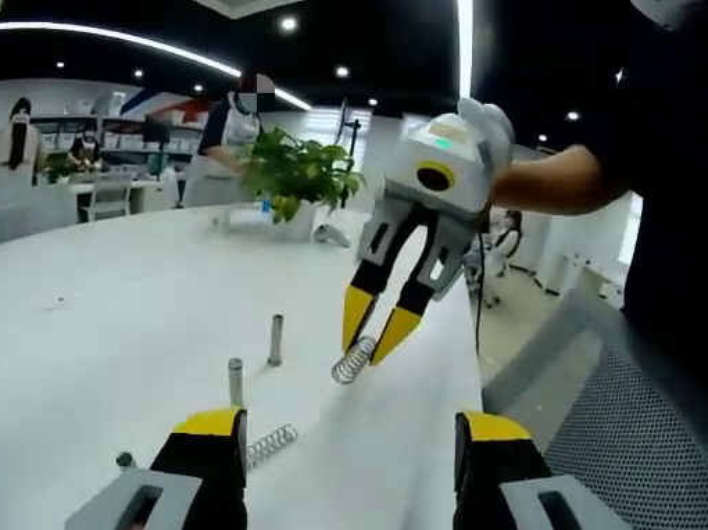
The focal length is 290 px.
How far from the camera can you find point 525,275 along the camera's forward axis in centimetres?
483.5

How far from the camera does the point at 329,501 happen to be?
0.152 meters

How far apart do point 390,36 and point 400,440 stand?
3.896 m

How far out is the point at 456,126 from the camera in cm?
16.8

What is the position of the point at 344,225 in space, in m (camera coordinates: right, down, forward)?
(-0.039, -0.170, 1.257)

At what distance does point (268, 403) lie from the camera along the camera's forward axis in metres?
0.238

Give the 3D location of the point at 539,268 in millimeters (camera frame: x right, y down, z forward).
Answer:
(3138, 29, 4277)

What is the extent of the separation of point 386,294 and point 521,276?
5163 millimetres

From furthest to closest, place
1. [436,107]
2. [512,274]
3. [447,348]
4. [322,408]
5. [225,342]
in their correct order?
[512,274]
[436,107]
[447,348]
[225,342]
[322,408]

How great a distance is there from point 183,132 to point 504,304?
5.476m

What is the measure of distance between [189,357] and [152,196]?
2.936 metres

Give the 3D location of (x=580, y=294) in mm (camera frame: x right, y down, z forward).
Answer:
(240, 29, 242)

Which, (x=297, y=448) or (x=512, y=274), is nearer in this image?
(x=297, y=448)

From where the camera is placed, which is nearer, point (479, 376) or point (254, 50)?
point (479, 376)

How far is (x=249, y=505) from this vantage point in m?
0.134

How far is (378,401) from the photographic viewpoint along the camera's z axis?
0.874ft

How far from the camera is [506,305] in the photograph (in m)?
3.150

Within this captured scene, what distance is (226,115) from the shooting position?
1215 millimetres

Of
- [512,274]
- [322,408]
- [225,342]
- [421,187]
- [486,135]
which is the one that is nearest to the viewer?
[486,135]

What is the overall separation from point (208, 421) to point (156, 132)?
4098mm

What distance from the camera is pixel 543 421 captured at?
22.8 centimetres

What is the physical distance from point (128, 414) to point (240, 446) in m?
0.185

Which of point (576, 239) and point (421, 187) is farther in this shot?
point (576, 239)
